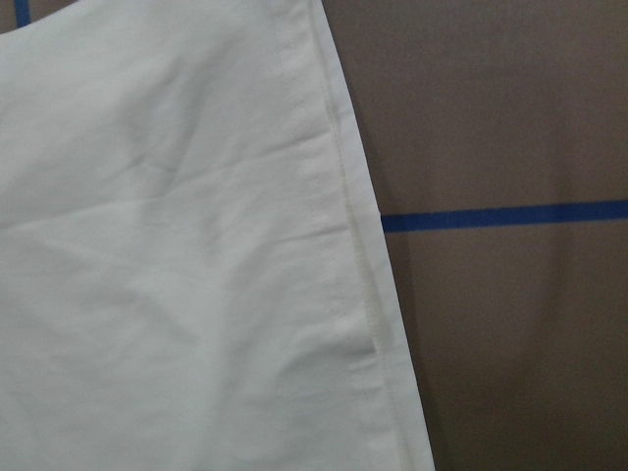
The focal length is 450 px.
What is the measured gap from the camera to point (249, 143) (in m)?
0.25

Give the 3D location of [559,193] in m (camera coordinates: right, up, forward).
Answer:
(0.127, 0.021, 0.235)

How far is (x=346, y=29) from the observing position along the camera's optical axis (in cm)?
24.8

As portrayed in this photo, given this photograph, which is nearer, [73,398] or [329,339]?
[329,339]

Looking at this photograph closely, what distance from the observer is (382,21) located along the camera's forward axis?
0.25 metres

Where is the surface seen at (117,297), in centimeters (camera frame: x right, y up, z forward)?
(-11.5, -3.7, 26.3)

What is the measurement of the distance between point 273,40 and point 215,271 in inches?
5.05

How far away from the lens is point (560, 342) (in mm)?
239

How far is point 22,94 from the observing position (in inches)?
10.51

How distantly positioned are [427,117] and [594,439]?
191 mm

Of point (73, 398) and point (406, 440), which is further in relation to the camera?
point (73, 398)

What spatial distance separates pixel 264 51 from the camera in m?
0.24

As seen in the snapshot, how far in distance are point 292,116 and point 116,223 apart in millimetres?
119

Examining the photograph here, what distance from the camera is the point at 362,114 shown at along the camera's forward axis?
0.825ft

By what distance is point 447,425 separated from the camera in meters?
0.25

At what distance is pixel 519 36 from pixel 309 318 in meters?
0.18

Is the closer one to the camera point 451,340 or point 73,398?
point 451,340

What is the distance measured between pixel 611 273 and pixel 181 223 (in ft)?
0.76

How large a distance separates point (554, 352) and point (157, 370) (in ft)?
0.72

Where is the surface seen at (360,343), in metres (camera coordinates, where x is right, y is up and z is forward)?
(0.024, -0.059, 0.242)

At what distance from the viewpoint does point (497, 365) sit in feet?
0.80
